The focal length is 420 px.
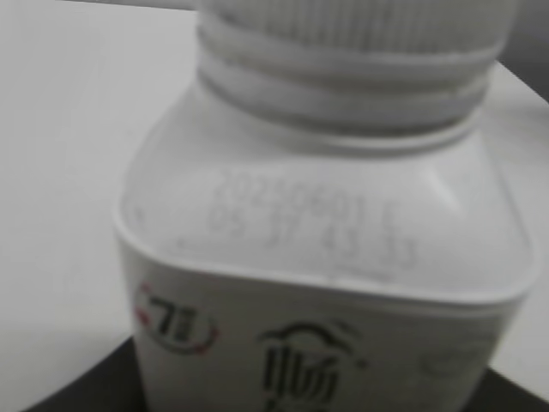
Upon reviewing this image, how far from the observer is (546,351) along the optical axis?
0.436 feet

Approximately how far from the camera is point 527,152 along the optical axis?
0.857 feet

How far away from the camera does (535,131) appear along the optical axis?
0.930ft

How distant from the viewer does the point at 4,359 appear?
11.6cm

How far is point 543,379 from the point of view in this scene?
0.124 metres

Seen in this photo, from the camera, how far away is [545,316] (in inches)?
5.71

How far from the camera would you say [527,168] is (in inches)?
9.71

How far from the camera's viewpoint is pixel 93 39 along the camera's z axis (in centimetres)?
32.9
